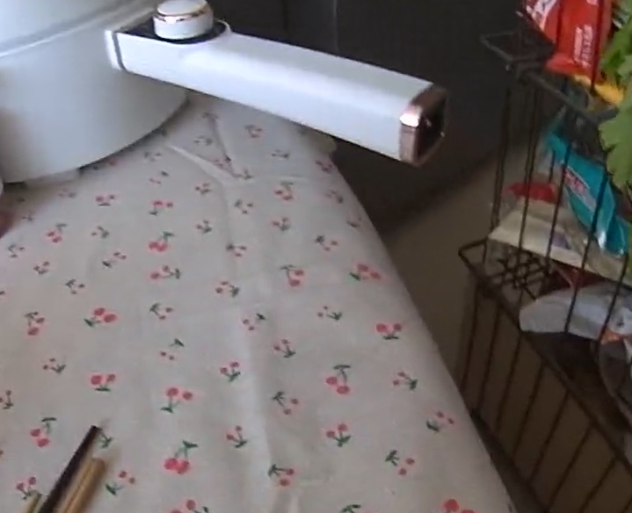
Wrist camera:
Depth-wise, of pixel (456,183) and pixel (616,496), the nearer is pixel (616,496).
Depth-wise, of pixel (194,236) and pixel (384,131), the nearer is pixel (384,131).
Depth-wise, of pixel (11,511) and pixel (229,189), the nearer is pixel (11,511).
In the real scene, pixel (616,496) and pixel (194,236) are separated by 34.6 centimeters, point to point.
Straight-line distance, pixel (229,189) to pixel (384,131): 14.9 centimeters.
Taking depth into account, pixel (11,511) and pixel (409,107) are 27.0 centimeters apart.
